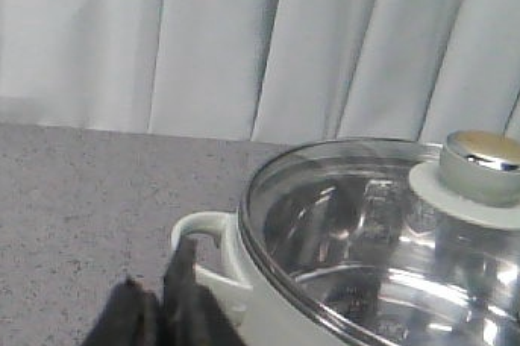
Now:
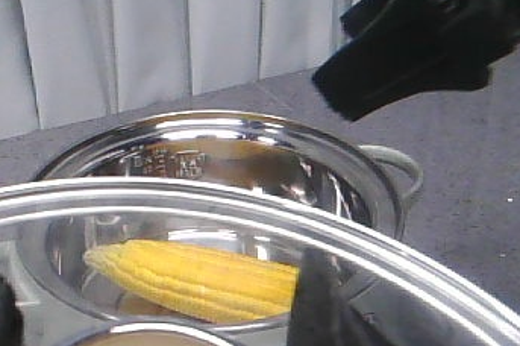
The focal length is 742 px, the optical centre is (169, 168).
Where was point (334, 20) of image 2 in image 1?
out of view
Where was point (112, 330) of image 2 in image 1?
moved
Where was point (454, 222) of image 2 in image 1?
out of view
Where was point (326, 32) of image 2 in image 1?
out of view
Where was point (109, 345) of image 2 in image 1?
moved
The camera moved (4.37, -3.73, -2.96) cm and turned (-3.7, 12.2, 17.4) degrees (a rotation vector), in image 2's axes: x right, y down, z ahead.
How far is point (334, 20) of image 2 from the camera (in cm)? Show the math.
In image 1: out of view, so can't triangulate
Depth ≈ 94.2 cm
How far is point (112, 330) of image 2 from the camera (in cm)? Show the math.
In image 1: it moved, so can't triangulate
Depth ≈ 10.5 cm
